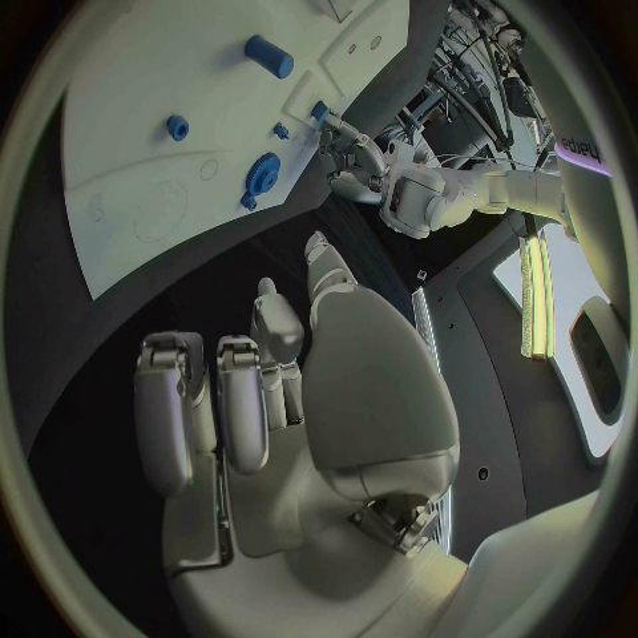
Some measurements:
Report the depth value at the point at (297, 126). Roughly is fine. 0.21 meters
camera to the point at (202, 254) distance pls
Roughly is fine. 0.28 meters
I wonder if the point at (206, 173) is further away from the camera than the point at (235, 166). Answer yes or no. no
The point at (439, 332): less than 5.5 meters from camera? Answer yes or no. yes
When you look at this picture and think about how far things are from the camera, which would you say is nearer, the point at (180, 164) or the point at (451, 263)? the point at (180, 164)
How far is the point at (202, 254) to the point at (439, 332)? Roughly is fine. 2.97 meters
